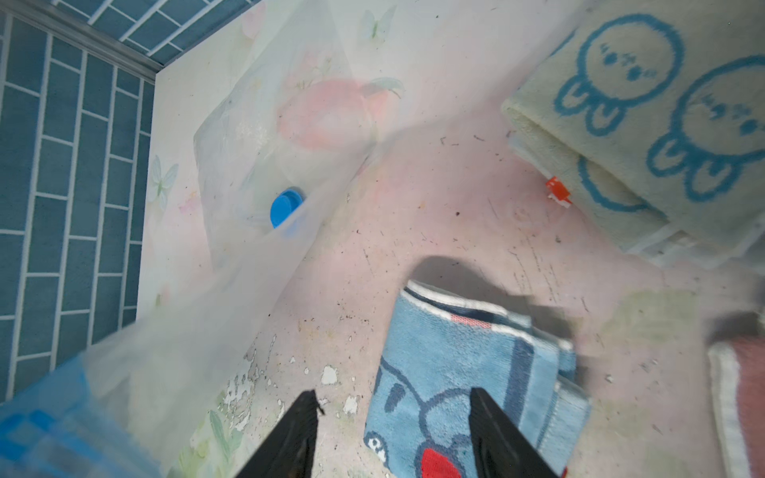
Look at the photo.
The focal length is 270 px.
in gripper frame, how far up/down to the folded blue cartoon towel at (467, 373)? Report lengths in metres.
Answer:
0.070 m down
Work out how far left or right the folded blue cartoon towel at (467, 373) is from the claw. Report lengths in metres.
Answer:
0.056 m to the right
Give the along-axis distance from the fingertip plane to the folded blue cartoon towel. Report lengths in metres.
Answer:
0.070 m
